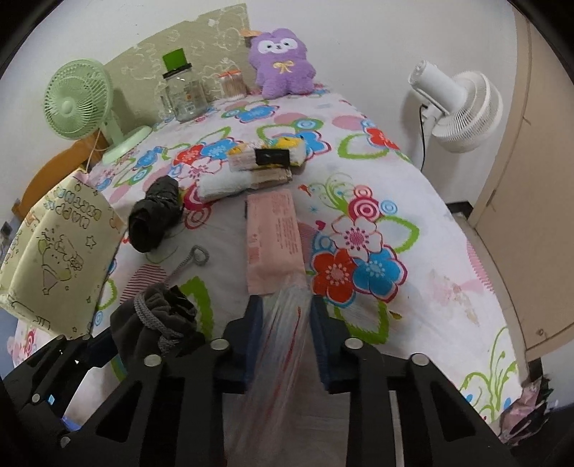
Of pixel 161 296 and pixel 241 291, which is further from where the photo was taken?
pixel 241 291

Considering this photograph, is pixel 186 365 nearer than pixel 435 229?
Yes

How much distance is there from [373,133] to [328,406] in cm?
30.5

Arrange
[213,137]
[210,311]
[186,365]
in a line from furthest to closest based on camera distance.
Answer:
[213,137] → [210,311] → [186,365]

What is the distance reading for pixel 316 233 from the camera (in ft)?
0.55

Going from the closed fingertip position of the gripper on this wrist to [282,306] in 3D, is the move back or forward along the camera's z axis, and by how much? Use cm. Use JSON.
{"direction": "back", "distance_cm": 2.2}

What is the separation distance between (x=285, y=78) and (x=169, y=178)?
352 mm

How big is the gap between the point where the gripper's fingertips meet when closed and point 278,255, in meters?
0.04

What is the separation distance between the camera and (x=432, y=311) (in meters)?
0.12

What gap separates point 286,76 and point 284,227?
40.9cm

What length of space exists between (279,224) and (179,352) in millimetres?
114

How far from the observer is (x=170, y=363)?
0.06m

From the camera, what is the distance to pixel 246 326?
0.09 m

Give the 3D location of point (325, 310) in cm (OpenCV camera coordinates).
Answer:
(1.9, 3.0, 10.0)

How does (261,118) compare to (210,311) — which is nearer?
(210,311)

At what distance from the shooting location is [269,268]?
5.86 inches

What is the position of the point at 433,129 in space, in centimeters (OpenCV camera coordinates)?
(43.1, -33.8, 46.7)

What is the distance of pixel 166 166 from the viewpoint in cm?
29.2

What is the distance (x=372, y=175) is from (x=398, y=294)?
0.13 meters

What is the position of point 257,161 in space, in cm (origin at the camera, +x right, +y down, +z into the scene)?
(-2.7, -8.1, 20.2)

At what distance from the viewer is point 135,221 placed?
15.0 cm

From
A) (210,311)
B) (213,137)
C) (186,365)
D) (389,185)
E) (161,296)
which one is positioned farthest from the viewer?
(213,137)

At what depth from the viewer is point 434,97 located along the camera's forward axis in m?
0.38

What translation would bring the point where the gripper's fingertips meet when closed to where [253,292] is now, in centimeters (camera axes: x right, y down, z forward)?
(-2.2, -0.6, 1.4)

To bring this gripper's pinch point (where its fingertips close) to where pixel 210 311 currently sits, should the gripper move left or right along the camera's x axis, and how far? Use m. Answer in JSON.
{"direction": "left", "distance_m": 0.053}

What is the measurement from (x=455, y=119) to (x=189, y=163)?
2.077 feet

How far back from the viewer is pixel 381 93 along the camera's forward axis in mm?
525
